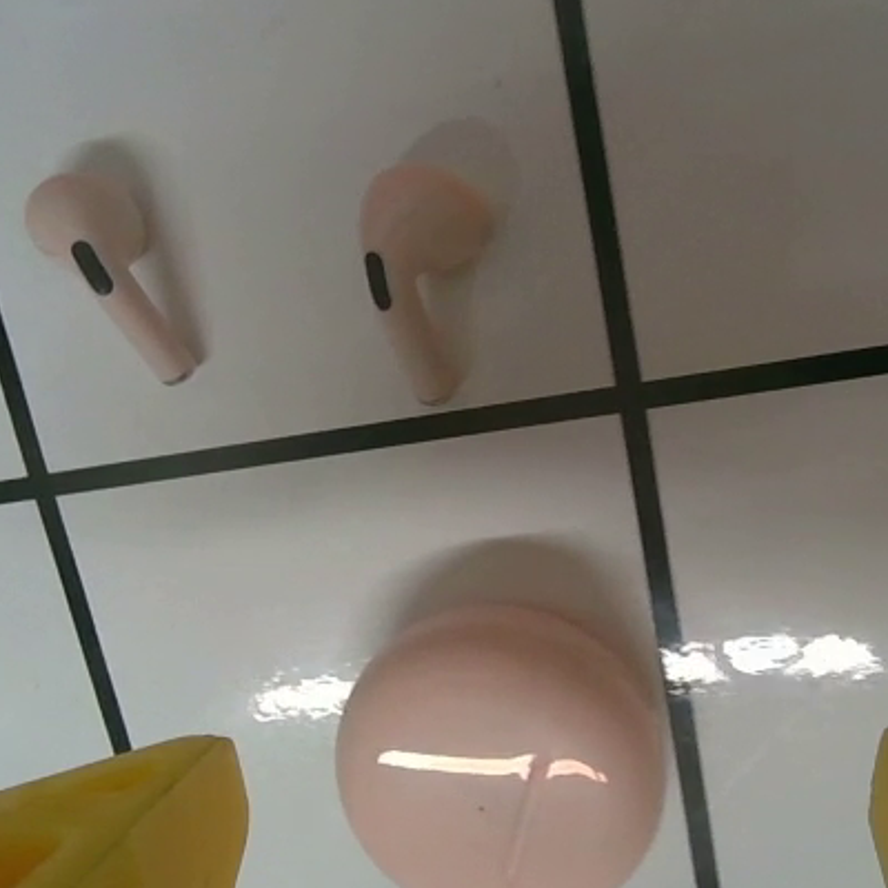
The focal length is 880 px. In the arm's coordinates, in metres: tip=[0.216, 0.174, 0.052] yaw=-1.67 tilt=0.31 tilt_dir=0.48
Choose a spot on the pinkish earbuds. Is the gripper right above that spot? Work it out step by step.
Pinkish earbuds: pixel (422, 245)
Going straight down, the gripper lands at: (595, 646)
Offset right in the picture ~ -0.023 m
Offset up in the picture ~ 0.057 m
Picture right, in the arm's axes = (cos(yaw), sin(yaw)) = (cos(-1.67), sin(-1.67)) = (-0.099, -0.995)
Picture up, in the arm's axes = (-sin(yaw), cos(yaw)) = (0.995, -0.099)
Move = offset right * picture right + offset up * picture up = -0.023 * (-0.099, -0.995) + 0.057 * (0.995, -0.099) = (0.059, 0.017) m
Goal = tip + move = (0.216, 0.174) + (0.059, 0.017) = (0.275, 0.191) m
Length of the move = sqrt(0.059**2 + 0.017**2) = 0.061 m
Lined up (within 0.02 m)? 0.061 >= 0.02, so no
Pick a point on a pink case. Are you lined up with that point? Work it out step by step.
Pink case: pixel (500, 764)
Going straight down, the gripper lands at: (595, 646)
Offset right in the picture ~ -0.014 m
Offset up in the picture ~ -0.015 m
Picture right, in the arm's axes = (cos(yaw), sin(yaw)) = (cos(-1.67), sin(-1.67)) = (-0.099, -0.995)
Picture up, in the arm's axes = (-sin(yaw), cos(yaw)) = (0.995, -0.099)
Move = offset right * picture right + offset up * picture up = -0.014 * (-0.099, -0.995) + (-0.015) * (0.995, -0.099) = (-0.014, 0.015) m
Goal = tip + move = (0.216, 0.174) + (-0.014, 0.015) = (0.202, 0.189) m
Length of the move = sqrt((-0.014)**2 + 0.015**2) = 0.021 m
Lined up (within 0.02 m)? 0.021 >= 0.02, so no
